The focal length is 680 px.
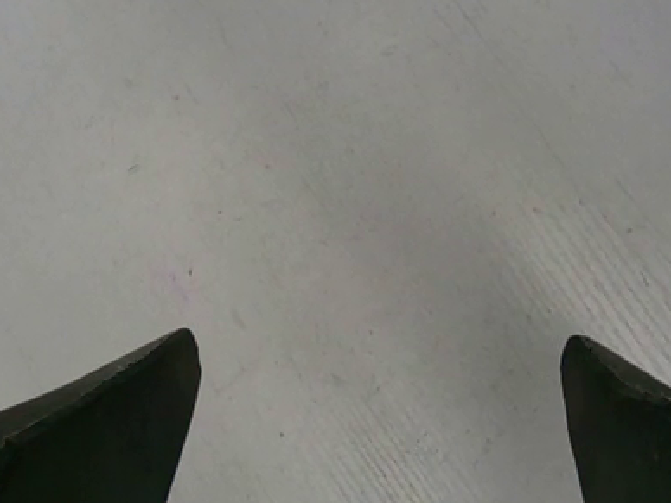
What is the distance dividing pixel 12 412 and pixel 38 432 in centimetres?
1.4

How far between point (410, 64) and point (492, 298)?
0.123m

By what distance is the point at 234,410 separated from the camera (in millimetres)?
345

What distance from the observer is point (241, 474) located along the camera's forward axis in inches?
13.37

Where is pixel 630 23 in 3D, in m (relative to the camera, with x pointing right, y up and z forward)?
(0.137, 0.107, 0.306)

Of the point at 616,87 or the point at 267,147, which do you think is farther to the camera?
the point at 267,147

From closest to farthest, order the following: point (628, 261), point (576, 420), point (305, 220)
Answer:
point (576, 420) < point (628, 261) < point (305, 220)

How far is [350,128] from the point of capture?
1.128 ft

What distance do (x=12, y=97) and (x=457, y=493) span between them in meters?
0.330

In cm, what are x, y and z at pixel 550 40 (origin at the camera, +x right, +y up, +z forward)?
(10.3, 10.1, 31.7)

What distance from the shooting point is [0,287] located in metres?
0.399

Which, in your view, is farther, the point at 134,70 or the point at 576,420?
the point at 134,70

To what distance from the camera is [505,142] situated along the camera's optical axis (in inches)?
12.52

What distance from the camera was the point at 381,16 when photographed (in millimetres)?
346

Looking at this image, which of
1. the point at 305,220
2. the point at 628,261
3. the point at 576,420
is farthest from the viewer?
the point at 305,220

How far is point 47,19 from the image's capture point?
1.349 ft

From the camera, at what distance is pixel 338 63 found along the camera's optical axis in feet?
1.150

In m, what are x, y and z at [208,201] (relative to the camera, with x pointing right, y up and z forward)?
(-0.065, 0.026, 0.364)

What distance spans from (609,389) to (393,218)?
0.221 meters

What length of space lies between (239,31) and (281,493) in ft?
0.783

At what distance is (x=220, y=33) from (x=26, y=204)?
0.146 meters

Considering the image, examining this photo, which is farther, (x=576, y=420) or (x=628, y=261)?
(x=628, y=261)

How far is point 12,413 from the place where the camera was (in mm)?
103
